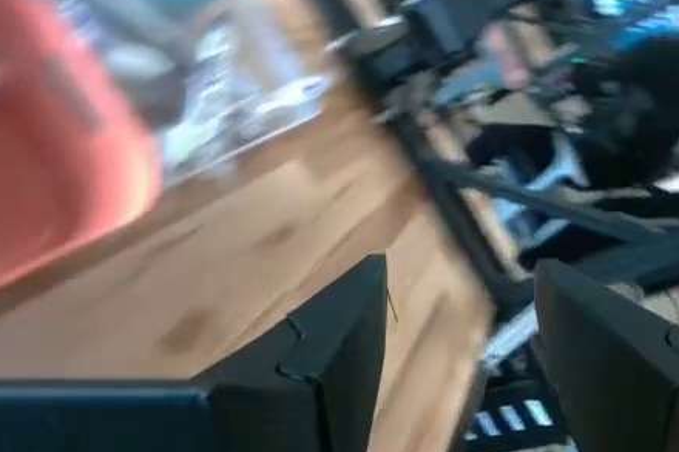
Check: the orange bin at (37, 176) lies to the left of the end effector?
Yes.
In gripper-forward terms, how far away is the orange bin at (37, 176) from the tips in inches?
6.2 in ahead.
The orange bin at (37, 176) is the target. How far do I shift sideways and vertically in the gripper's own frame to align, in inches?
Move the gripper 8.4 in to the left and 1.0 in down.
